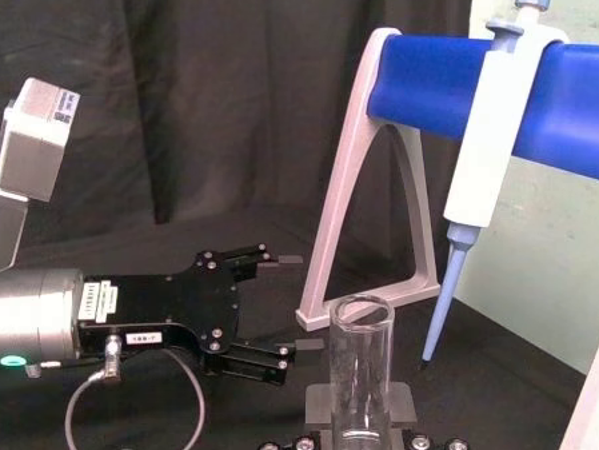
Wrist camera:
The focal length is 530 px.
<question>Find the distance between the dark curtain at (160, 44) and the camera. In inches, please. Round it. Reply in plain English.</question>
<answer>From the lens, the dark curtain at (160, 44) is about 27 inches away.</answer>
<question>Tell me the distance between the spot at pixel (443, 310) and the spot at pixel (499, 231). In inches, please. Round it. Reply in plain English.</question>
<answer>From the spot at pixel (443, 310) to the spot at pixel (499, 231) it is 23 inches.</answer>
<question>is the spot at pixel (507, 11) closer than 10 inches to the camera</question>
<answer>nope</answer>
<question>Which is nearer to us in this shot, the spot at pixel (2, 386) or the spot at pixel (290, 295)? Reply in plain English.</question>
<answer>When the spot at pixel (2, 386) and the spot at pixel (290, 295) are compared by distance to the camera, the closer is the spot at pixel (2, 386).</answer>
<question>Please compute the straight-line distance between the dark curtain at (160, 44) and the spot at pixel (195, 393). In inches, please. Round it. Reply in plain English.</question>
<answer>Going straight from the dark curtain at (160, 44) to the spot at pixel (195, 393) covers 18 inches.</answer>
<question>In terms of distance from the camera, does the spot at pixel (443, 310) exceed the spot at pixel (588, 423)?</question>
<answer>yep</answer>
